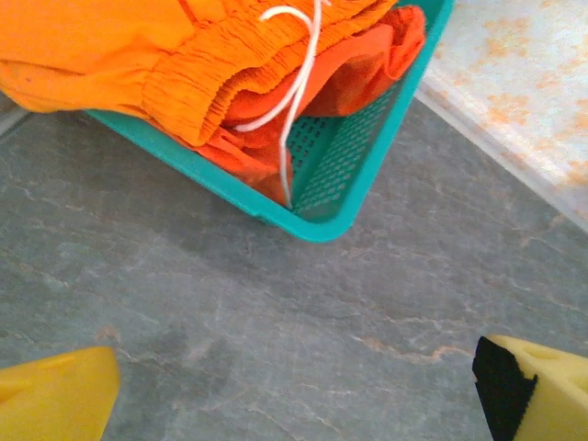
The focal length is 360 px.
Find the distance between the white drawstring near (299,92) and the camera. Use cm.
25.2 centimeters or so.
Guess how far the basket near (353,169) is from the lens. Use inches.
Roughly 11.6 inches.
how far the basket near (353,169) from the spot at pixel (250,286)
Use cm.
Estimated: 14.1 centimeters.
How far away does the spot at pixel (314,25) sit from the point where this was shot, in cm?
Its depth is about 25.2 centimeters.
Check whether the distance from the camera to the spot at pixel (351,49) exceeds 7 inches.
Yes
